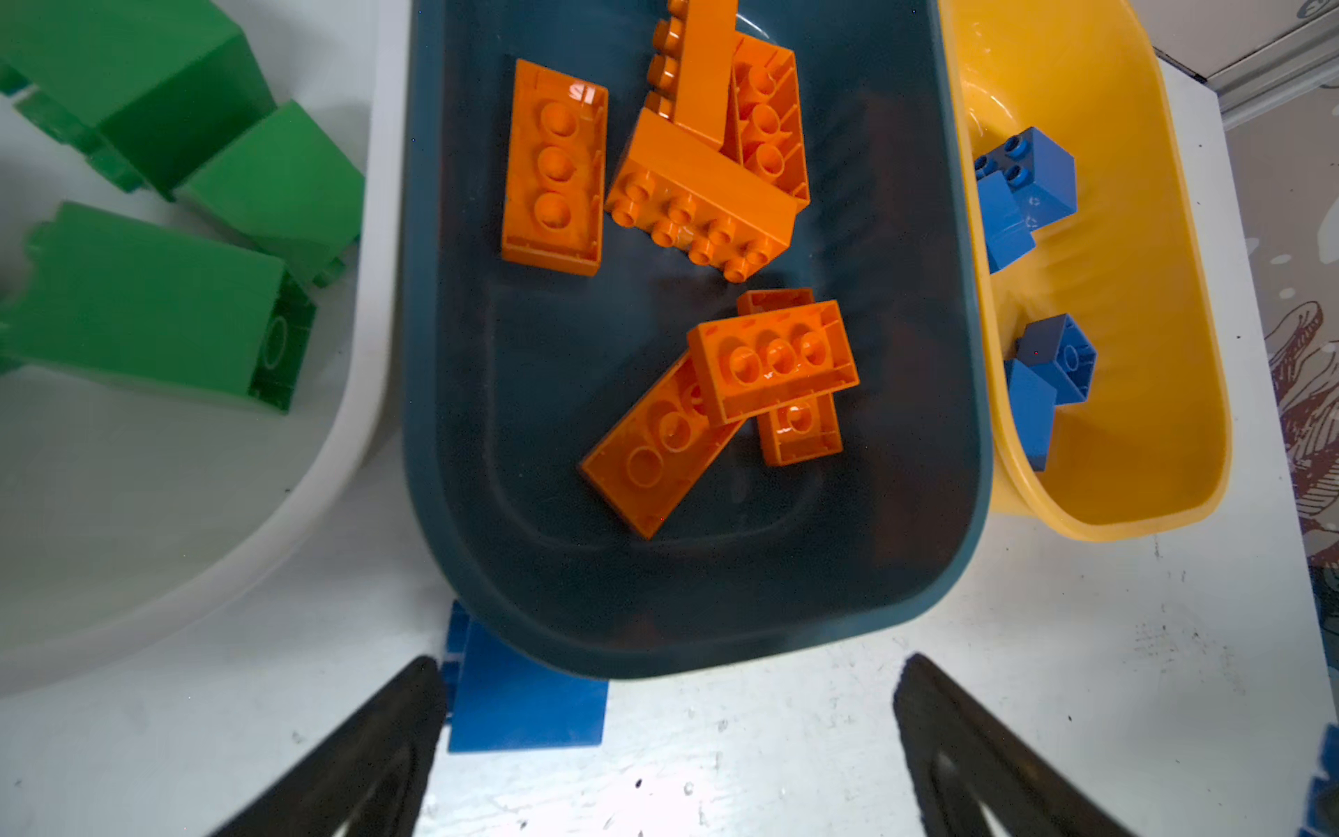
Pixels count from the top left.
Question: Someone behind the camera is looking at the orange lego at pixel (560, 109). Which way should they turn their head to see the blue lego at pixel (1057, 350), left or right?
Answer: right

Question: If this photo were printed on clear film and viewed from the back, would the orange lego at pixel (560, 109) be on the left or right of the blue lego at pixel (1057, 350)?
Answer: right

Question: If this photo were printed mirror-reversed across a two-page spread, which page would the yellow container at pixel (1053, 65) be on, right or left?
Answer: left

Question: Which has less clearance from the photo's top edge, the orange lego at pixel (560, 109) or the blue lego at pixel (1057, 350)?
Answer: the orange lego

